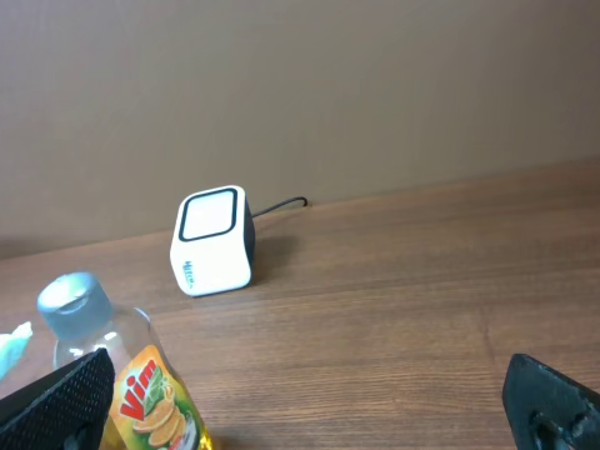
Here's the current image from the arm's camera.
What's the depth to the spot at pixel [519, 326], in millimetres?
325

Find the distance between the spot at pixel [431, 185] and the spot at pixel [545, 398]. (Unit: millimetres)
553

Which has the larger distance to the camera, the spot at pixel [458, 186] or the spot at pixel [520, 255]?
spot at pixel [458, 186]

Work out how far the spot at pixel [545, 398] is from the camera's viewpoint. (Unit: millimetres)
78

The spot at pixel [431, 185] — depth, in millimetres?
602

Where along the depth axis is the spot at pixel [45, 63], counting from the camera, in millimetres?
584

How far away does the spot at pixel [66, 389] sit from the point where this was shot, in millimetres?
78

